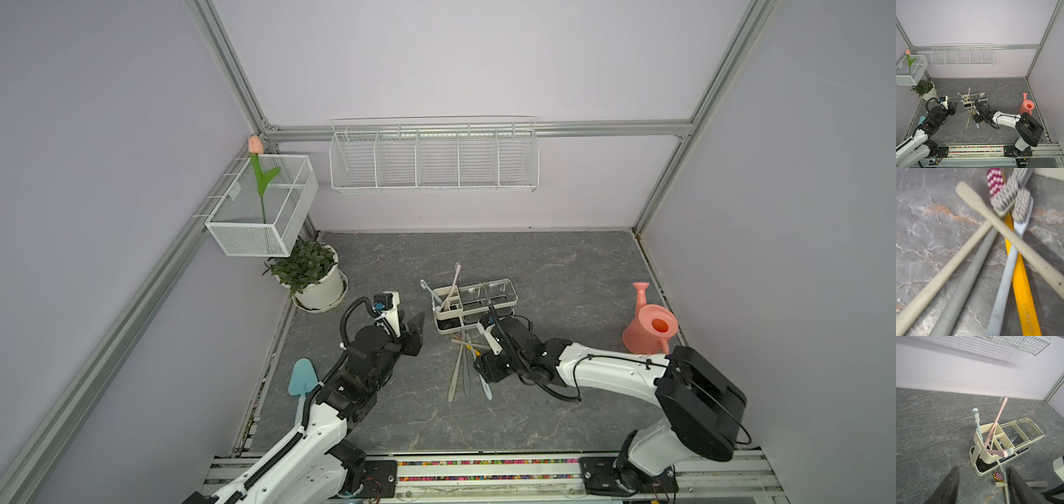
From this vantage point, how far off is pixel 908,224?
179 millimeters

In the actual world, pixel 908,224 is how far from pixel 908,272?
40 millimeters

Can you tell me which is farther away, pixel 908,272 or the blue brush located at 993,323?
pixel 908,272

